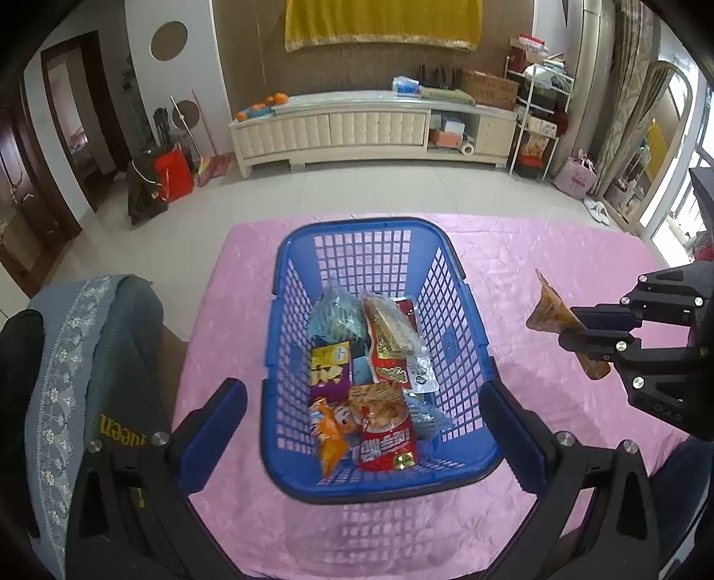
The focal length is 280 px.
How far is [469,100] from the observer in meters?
1.178

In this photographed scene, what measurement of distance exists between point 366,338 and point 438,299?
95 mm

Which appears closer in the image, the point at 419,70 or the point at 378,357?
the point at 378,357

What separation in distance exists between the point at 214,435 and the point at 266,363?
125 millimetres

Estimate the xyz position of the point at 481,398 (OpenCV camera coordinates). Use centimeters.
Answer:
(5.0, 4.2, 10.1)

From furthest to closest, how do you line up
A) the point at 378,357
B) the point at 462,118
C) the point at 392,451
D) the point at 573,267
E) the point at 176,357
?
1. the point at 462,118
2. the point at 176,357
3. the point at 573,267
4. the point at 378,357
5. the point at 392,451

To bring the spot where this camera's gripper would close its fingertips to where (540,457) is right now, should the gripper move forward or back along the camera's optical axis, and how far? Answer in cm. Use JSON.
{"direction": "back", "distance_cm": 7.4}

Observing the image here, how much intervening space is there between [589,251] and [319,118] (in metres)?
1.407

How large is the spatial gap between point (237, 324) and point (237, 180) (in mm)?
1509

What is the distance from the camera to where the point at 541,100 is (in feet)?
3.436

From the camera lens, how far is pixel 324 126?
50.90 inches

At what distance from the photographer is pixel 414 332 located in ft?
1.058

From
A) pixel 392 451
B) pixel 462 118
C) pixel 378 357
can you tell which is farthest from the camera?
pixel 462 118

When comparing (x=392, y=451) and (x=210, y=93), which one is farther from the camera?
(x=210, y=93)

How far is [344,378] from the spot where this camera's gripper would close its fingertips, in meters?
0.152

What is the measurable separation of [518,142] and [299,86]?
4.802 feet

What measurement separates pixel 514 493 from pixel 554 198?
1831mm

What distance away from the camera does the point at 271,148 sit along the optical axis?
1368 mm

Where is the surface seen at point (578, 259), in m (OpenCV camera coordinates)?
(0.462, -0.084, 0.441)

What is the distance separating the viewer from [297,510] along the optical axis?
0.224 m

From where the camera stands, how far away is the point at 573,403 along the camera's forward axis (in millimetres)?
277

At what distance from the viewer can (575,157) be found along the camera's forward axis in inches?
49.78

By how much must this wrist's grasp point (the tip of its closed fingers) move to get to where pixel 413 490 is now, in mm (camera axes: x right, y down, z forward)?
(34, 88, 12)

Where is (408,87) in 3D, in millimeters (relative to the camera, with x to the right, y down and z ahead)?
(267, -1187, 1178)

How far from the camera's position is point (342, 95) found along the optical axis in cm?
125.6

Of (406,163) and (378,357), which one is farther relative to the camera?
(406,163)

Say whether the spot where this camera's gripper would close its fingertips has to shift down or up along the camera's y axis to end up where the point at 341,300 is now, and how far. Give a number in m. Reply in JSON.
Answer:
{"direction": "up", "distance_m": 0.033}
